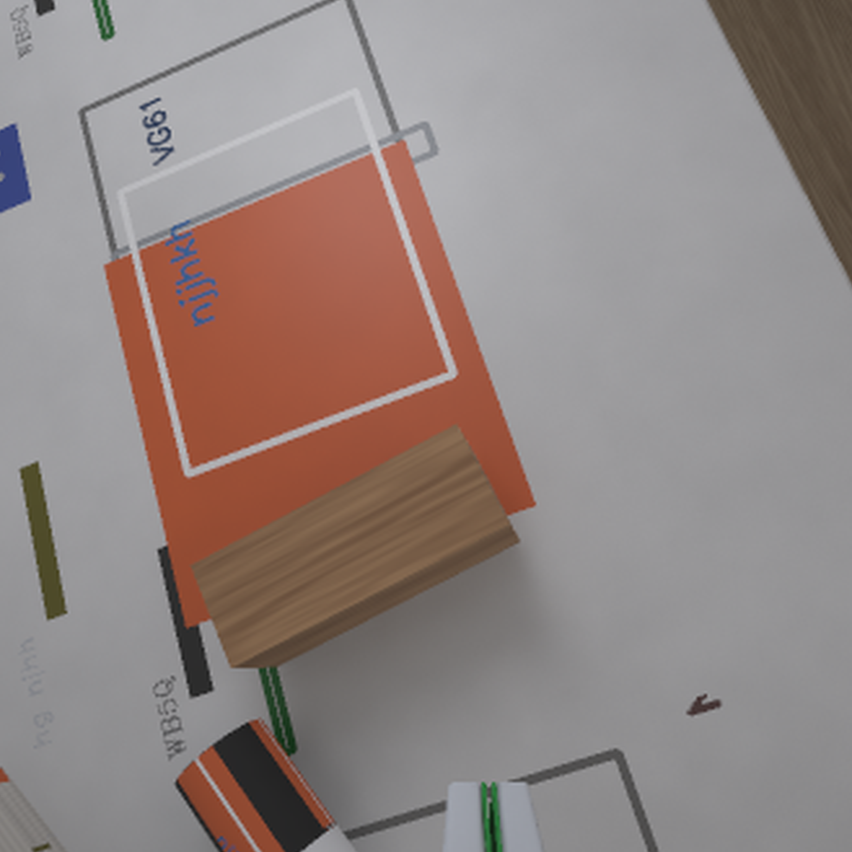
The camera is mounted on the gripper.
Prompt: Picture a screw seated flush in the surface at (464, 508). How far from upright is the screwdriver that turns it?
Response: About 0°.

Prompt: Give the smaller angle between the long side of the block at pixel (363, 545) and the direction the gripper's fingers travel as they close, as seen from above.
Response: About 25°.

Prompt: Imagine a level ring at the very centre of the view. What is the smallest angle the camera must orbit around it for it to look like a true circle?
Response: About 19°.

